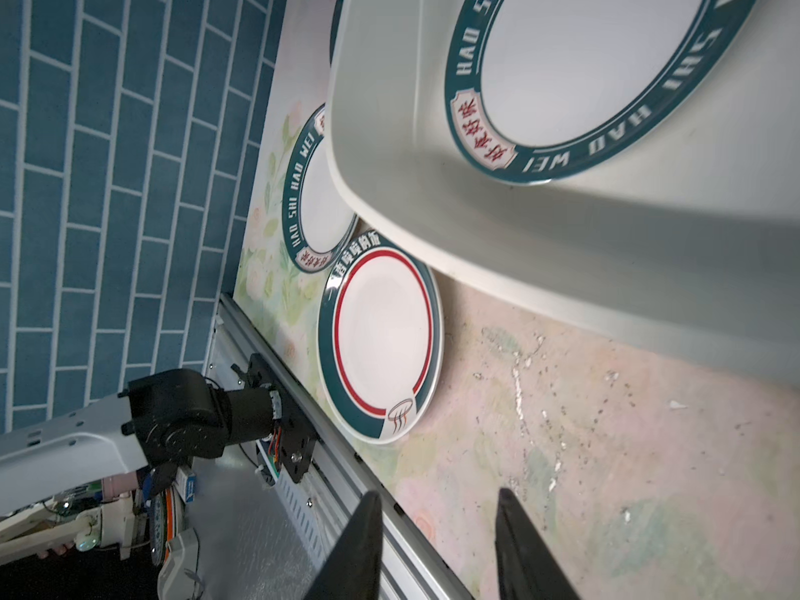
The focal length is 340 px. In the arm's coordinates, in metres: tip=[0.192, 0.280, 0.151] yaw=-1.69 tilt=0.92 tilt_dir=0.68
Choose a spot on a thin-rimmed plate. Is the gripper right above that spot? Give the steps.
Thin-rimmed plate: at (319, 221)
Where the gripper would land: (593, 429)
Gap right in the picture ≈ -0.291 m
Gap up in the picture ≈ 0.188 m
Picture right, in the arm's axes = (cos(yaw), sin(yaw)) = (cos(-1.69), sin(-1.69)) = (-0.119, -0.993)
Picture up, in the arm's axes = (-sin(yaw), cos(yaw)) = (0.993, -0.119)
Move = gap right · picture right + gap up · picture up = -0.291 · (-0.119, -0.993) + 0.188 · (0.993, -0.119) = (0.221, 0.267) m
New position = tip + move = (0.192, 0.280) + (0.221, 0.267) = (0.413, 0.547) m
Length of the move = √(0.221² + 0.267²) = 0.347 m
Lined up (within 0.02 m)? 0.347 ≥ 0.02, so no
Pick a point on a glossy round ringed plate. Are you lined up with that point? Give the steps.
Glossy round ringed plate: at (379, 313)
Where the gripper would land: (593, 429)
Gap right in the picture ≈ -0.189 m
Gap up in the picture ≈ 0.077 m
Picture right, in the arm's axes = (cos(yaw), sin(yaw)) = (cos(-1.69), sin(-1.69)) = (-0.119, -0.993)
Picture up, in the arm's axes = (-sin(yaw), cos(yaw)) = (0.993, -0.119)
Move = gap right · picture right + gap up · picture up = -0.189 · (-0.119, -0.993) + 0.077 · (0.993, -0.119) = (0.099, 0.179) m
New position = tip + move = (0.192, 0.280) + (0.099, 0.179) = (0.291, 0.459) m
Length of the move = √(0.099² + 0.179²) = 0.205 m
Lined up (within 0.02 m)? 0.205 ≥ 0.02, so no
